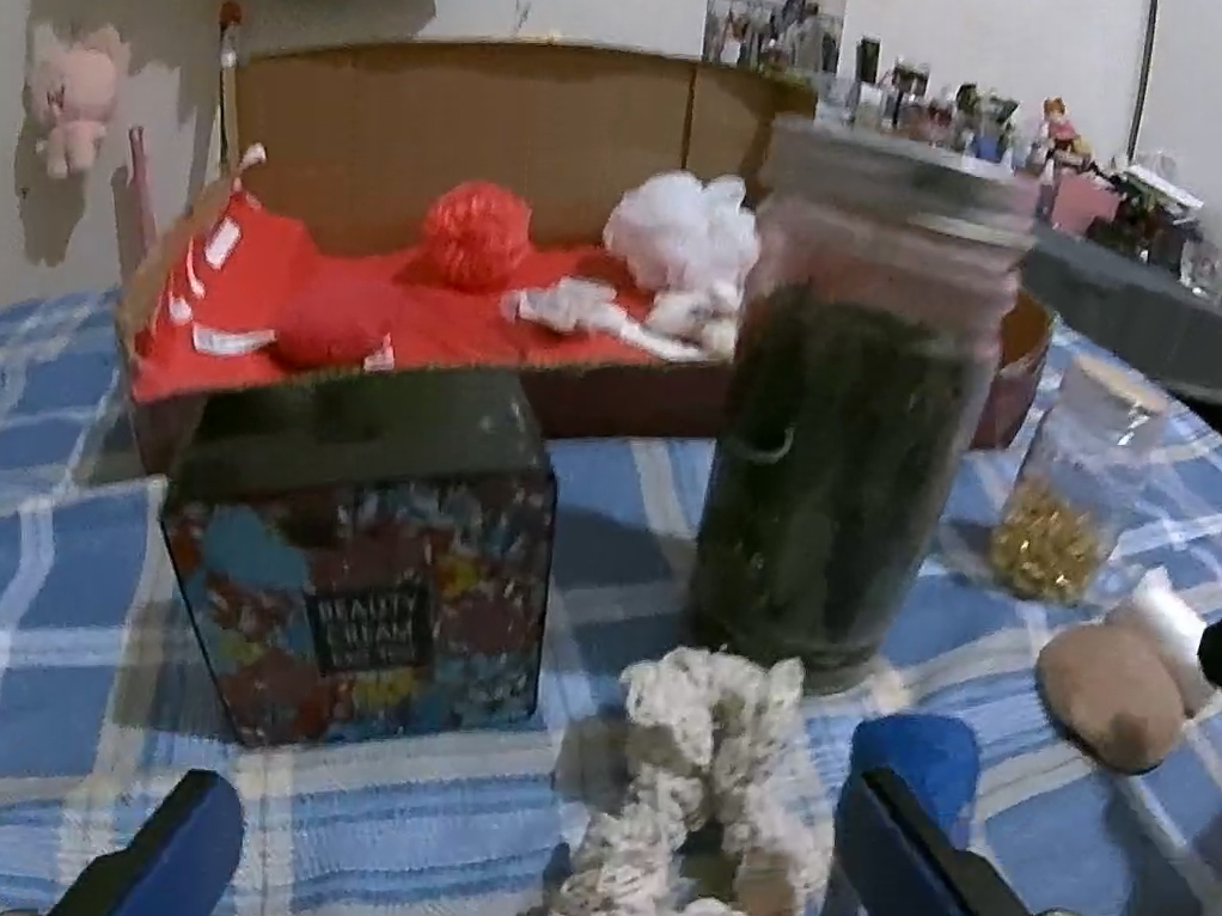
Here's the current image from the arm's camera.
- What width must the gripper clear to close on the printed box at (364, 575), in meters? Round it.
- Roughly 0.07 meters.
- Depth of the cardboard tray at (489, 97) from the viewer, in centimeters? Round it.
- The depth is 37 centimeters.
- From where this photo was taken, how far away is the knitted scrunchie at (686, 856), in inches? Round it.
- It's roughly 5 inches from the lens.
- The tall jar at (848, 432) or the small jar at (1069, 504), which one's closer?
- The tall jar.
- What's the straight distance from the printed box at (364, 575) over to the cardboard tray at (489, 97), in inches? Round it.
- Around 15 inches, point to point.
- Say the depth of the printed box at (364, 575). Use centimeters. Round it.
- Approximately 13 centimeters.
